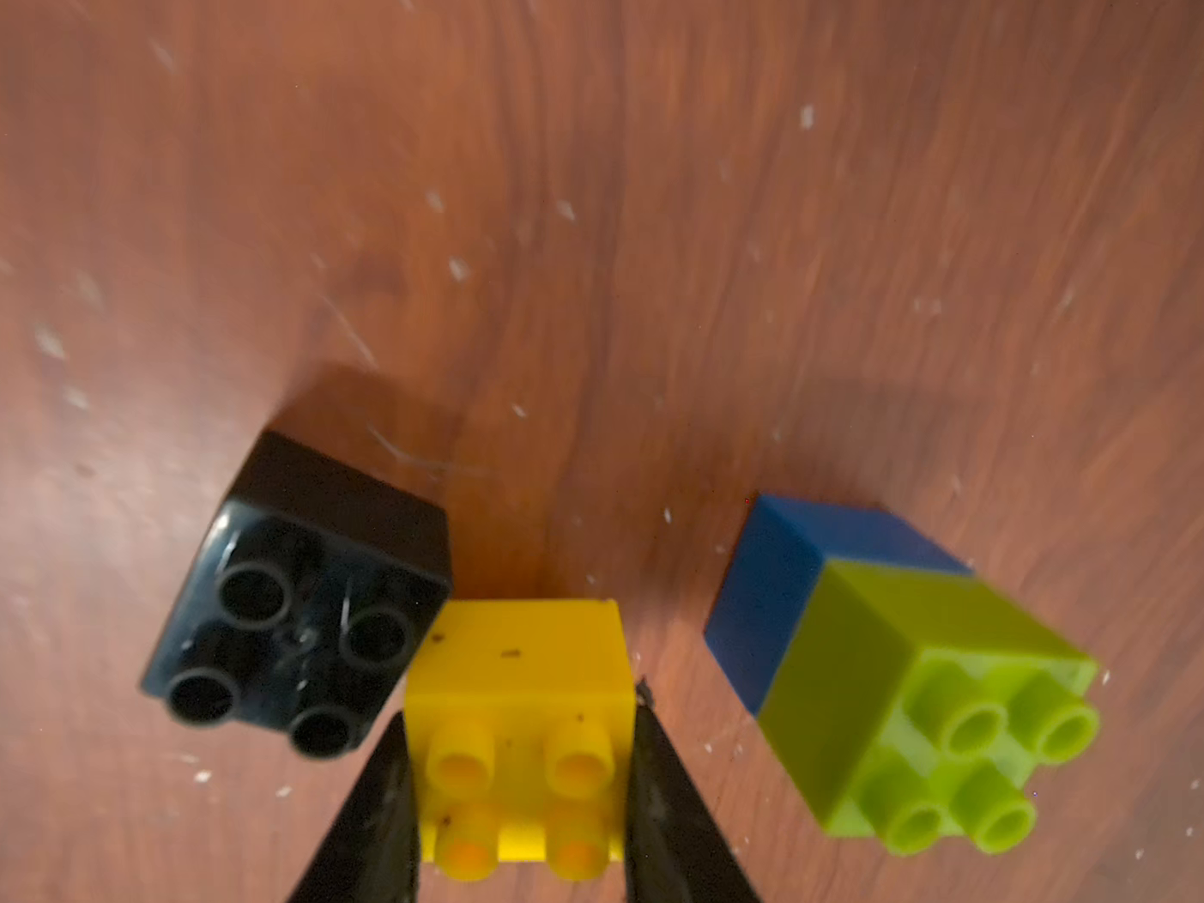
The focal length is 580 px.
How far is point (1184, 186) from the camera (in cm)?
10.0
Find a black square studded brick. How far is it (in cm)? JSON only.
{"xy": [304, 598], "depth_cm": 7.4}
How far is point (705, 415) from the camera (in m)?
0.098
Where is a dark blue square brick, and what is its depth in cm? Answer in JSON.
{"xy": [777, 589], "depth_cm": 9.8}
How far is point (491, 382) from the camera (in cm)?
8.9
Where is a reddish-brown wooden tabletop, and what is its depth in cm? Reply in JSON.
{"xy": [537, 178], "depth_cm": 8.1}
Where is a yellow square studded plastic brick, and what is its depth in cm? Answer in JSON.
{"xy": [517, 669], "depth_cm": 8.1}
